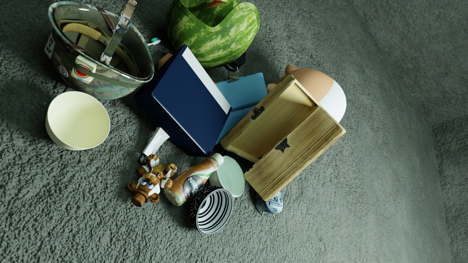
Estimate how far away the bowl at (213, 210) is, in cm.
83.8
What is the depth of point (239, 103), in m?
0.968
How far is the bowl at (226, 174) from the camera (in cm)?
91.9
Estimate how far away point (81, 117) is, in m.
0.629
